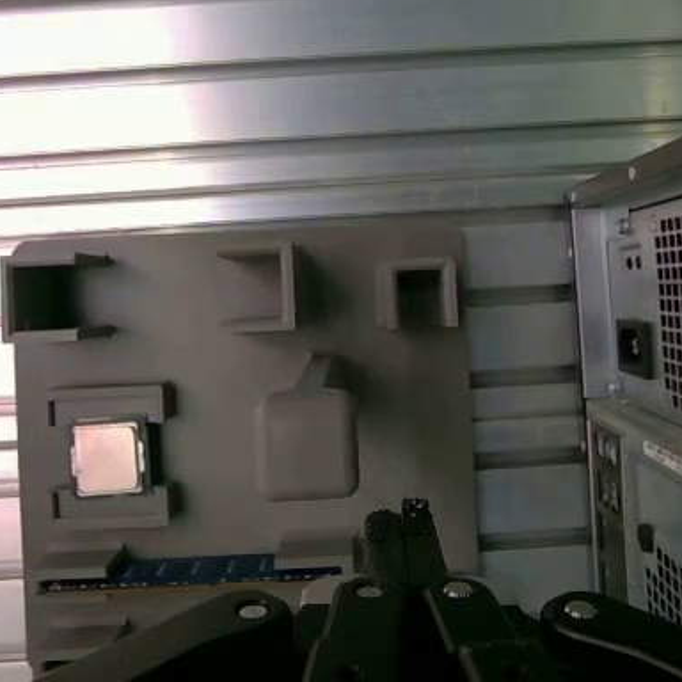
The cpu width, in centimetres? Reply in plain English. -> My estimate is 3.4cm.
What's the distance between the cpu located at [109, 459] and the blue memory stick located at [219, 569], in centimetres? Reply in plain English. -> The distance is about 7.2cm.
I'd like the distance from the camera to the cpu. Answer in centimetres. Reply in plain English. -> Depth: 32.4cm.
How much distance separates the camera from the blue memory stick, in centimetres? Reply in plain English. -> 32.1cm, roughly.
